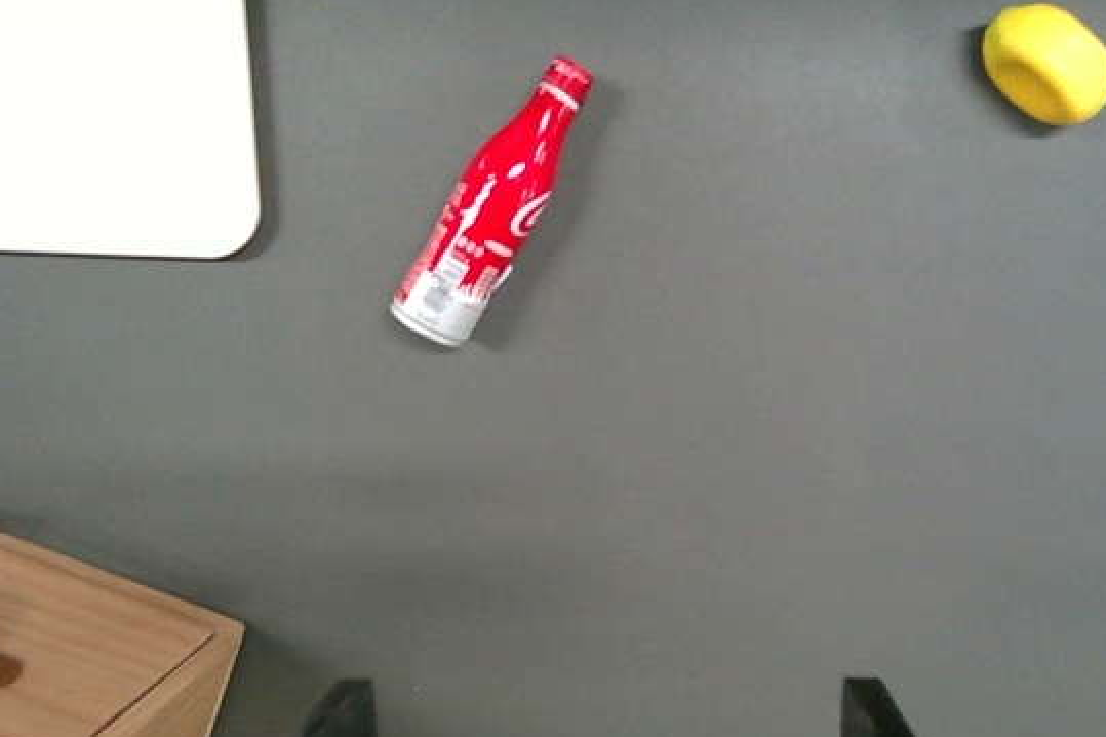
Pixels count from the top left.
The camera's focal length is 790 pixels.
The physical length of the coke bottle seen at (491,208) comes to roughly 189 millimetres.
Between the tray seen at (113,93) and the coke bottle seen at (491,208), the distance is 260 millimetres.
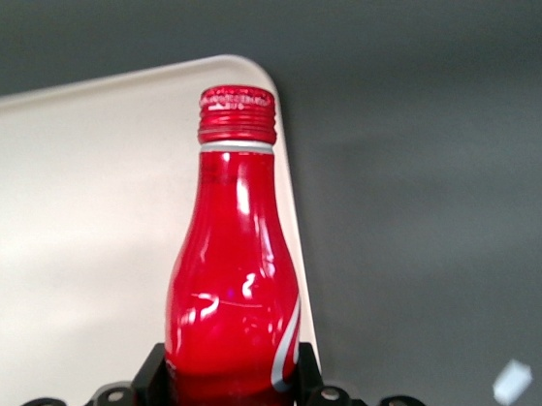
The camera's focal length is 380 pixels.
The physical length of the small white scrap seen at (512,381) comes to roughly 36 millimetres.
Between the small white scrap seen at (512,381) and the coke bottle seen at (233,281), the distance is 282 millimetres.
